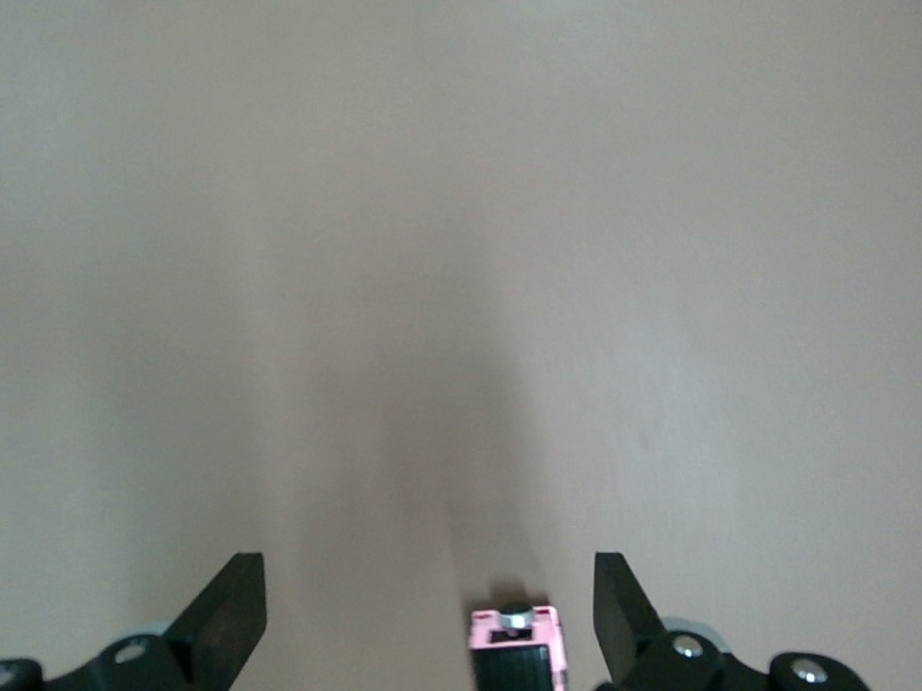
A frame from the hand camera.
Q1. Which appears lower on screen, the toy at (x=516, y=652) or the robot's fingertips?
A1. The toy at (x=516, y=652)

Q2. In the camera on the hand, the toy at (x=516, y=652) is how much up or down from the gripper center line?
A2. 115 mm down

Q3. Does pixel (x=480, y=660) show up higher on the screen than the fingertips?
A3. No

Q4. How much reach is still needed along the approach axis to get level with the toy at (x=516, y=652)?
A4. 130 mm

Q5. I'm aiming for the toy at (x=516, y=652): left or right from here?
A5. Right

